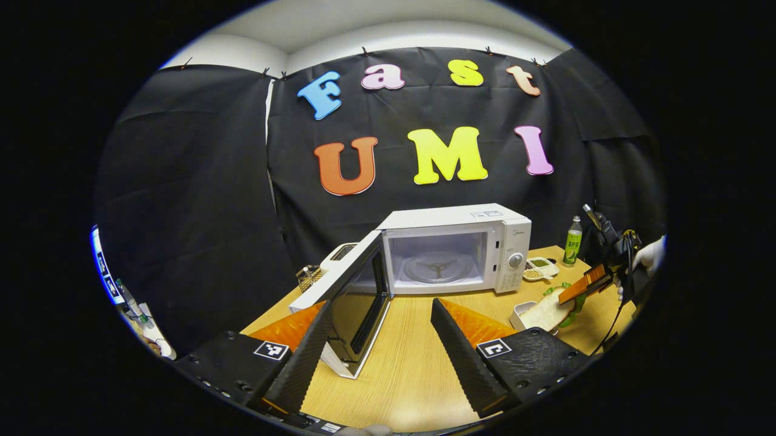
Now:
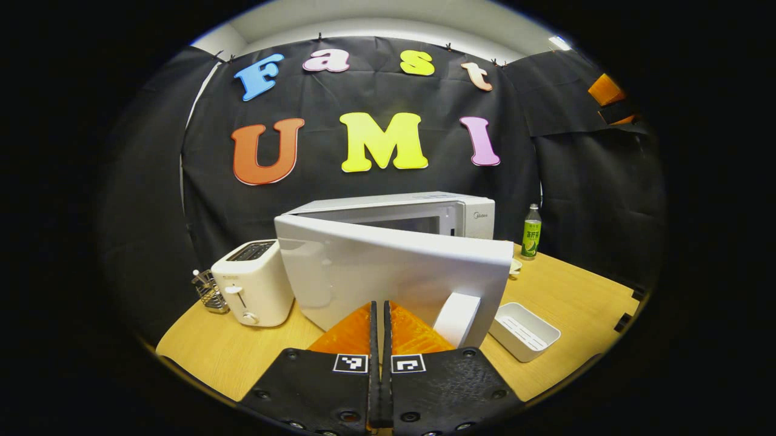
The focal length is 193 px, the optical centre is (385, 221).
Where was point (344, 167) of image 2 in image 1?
[416, 180]
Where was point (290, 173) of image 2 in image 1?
[371, 185]
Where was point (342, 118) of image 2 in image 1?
[409, 136]
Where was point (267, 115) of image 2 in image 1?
[342, 133]
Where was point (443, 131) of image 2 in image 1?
[500, 142]
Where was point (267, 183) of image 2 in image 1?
[352, 194]
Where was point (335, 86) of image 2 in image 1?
[397, 103]
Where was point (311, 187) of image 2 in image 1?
[389, 197]
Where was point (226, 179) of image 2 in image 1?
[315, 190]
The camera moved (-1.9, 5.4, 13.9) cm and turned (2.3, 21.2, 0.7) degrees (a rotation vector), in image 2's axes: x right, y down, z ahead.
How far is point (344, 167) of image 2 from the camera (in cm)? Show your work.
Same point in image 1: (416, 180)
Lens distortion: too large to triangulate
Depth ≈ 67.3 cm
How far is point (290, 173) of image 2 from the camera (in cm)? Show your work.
Same point in image 1: (371, 185)
Lens distortion: too large to triangulate
Depth ≈ 61.3 cm
